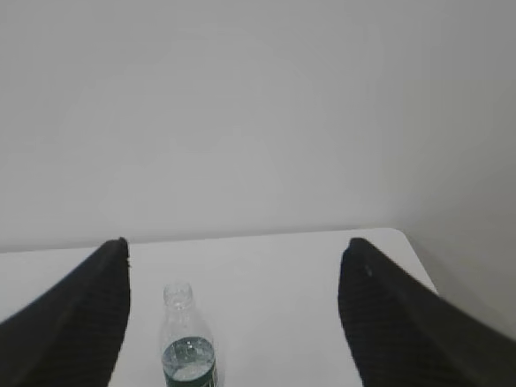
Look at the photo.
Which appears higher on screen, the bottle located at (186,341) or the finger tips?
the finger tips
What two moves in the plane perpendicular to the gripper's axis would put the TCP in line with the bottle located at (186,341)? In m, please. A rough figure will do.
left by 0.04, down by 0.29
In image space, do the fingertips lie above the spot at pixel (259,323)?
yes
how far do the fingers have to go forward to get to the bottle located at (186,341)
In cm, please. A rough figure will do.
24
